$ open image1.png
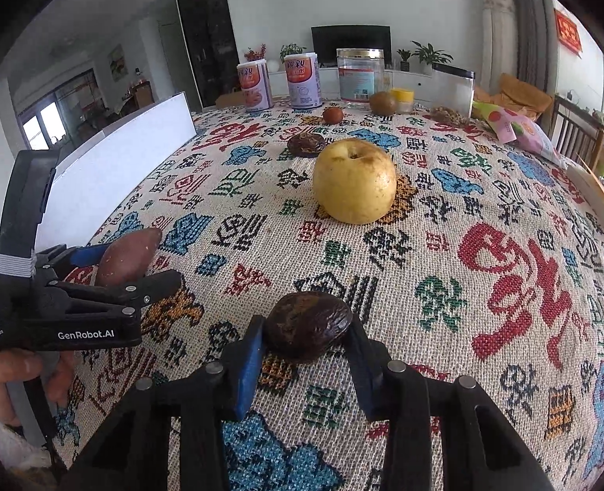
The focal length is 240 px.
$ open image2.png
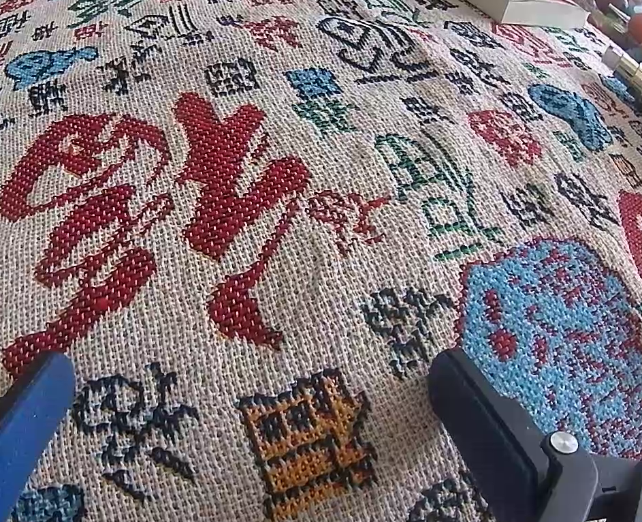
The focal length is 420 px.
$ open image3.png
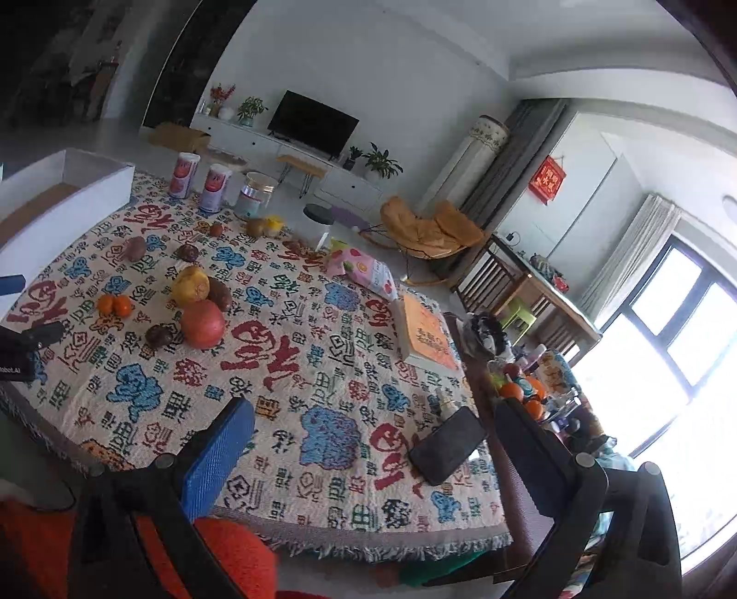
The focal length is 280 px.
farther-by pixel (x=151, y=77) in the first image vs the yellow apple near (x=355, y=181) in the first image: 258.6 centimeters
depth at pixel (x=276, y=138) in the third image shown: 246.6 centimeters
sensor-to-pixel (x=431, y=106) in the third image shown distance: 234.3 centimeters
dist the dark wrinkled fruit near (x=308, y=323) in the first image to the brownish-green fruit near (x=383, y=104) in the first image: 39.5 centimeters
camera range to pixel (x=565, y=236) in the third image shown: 238.2 centimeters
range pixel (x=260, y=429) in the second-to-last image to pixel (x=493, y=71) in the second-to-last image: 22.4 centimeters
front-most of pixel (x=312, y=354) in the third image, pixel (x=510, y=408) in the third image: Pixel (x=510, y=408) in the third image
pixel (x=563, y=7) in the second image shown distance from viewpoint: 27.6 centimeters
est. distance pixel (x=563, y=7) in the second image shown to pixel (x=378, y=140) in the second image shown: 28.1 centimeters
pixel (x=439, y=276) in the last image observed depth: 271.0 centimeters
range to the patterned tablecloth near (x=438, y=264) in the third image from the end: 14.6 centimeters
